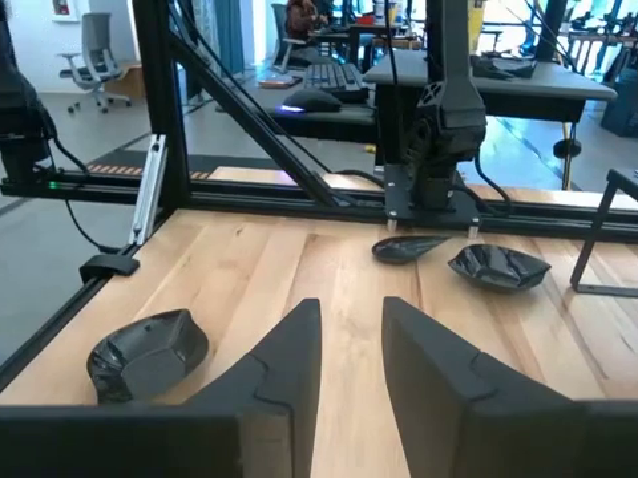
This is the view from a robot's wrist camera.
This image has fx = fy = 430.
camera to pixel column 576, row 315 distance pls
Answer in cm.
about 43.3 cm

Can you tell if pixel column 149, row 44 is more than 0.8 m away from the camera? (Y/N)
N

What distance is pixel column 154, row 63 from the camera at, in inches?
about 20.6 in

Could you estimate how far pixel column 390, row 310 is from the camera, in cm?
about 10.0 cm

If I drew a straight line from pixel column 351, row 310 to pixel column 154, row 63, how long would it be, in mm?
about 379 mm

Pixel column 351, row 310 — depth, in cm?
about 42.8 cm

